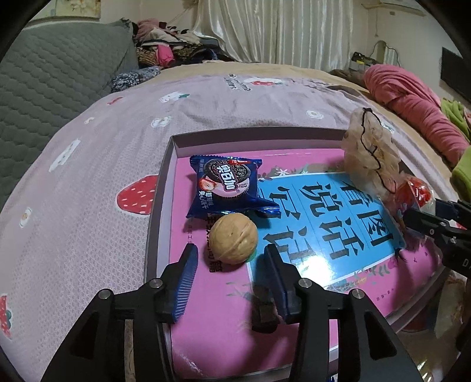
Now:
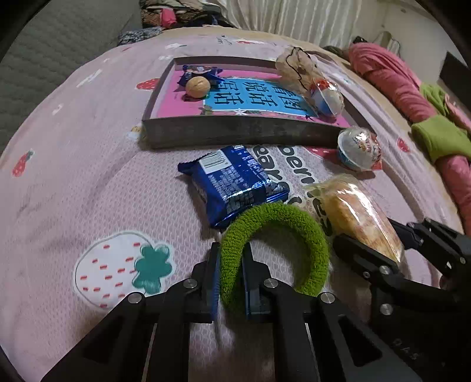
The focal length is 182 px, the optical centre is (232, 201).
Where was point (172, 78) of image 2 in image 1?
[175, 181]
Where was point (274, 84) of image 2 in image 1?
[341, 178]
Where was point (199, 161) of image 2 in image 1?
out of view
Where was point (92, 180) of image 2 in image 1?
out of view
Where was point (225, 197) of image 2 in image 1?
out of view
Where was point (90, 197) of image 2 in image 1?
out of view
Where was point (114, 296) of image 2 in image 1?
out of view
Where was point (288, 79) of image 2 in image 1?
[364, 173]
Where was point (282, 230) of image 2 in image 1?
out of view
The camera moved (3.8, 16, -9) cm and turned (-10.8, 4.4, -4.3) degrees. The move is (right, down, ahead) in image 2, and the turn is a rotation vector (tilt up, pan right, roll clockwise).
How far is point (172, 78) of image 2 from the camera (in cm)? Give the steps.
In image 1: (175, 181)
Lens distortion: too large to triangulate
Depth by eye ≈ 25.0 cm
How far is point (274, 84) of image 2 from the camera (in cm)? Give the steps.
In image 1: (341, 178)
Lens distortion: too large to triangulate
Depth by eye ≈ 27.3 cm
